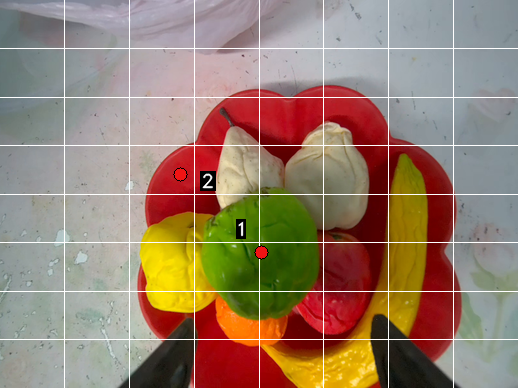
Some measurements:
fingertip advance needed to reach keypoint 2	0.127 metres
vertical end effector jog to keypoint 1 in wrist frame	Up 0.014 metres
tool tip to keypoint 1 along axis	0.027 metres
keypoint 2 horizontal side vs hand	Left
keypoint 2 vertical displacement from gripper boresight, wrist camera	Up 0.017 metres
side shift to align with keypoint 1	Left 0.009 metres
